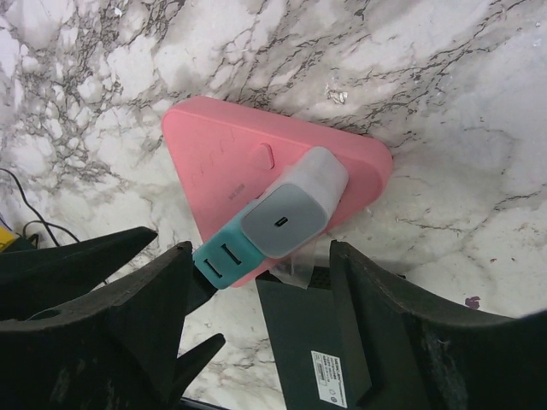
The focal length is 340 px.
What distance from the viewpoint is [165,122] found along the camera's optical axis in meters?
0.20

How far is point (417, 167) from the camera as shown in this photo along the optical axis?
18.2cm

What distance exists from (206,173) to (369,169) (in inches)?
3.90

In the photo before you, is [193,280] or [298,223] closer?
[298,223]

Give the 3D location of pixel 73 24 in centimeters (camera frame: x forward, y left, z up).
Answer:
(29.0, 17.8, 16.0)

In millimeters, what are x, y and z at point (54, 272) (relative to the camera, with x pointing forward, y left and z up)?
(148, 99, -29)

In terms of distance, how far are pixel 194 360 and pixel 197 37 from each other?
20.1 centimetres

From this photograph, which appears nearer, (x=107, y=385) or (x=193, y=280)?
(x=107, y=385)

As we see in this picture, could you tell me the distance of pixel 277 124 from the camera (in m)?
0.19

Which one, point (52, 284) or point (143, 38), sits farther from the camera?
point (143, 38)

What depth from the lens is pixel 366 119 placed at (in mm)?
187

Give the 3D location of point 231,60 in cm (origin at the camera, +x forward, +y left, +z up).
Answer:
(21.9, 3.0, 9.7)

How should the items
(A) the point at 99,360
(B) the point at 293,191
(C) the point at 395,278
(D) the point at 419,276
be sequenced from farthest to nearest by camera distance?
(D) the point at 419,276
(B) the point at 293,191
(C) the point at 395,278
(A) the point at 99,360

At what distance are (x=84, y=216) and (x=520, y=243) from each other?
1.390 ft

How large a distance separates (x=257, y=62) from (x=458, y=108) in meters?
0.12

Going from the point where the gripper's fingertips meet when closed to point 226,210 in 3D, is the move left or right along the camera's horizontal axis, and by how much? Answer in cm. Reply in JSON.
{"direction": "left", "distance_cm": 2.6}

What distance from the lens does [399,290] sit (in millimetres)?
89

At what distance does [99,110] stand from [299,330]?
266mm

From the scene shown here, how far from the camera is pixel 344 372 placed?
0.23 metres

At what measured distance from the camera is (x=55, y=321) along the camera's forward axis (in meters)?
0.07

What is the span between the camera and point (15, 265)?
13.8 cm

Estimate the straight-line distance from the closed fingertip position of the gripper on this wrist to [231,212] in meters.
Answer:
0.07

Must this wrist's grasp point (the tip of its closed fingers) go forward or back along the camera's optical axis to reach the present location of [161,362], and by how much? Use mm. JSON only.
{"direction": "back", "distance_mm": 41}

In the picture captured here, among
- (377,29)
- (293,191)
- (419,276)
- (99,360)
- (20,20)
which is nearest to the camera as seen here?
(99,360)

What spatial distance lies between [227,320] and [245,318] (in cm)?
2.5

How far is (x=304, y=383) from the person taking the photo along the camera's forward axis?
25.4 cm

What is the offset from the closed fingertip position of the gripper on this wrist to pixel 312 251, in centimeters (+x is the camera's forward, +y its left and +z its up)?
(8.0, -3.1, -1.1)
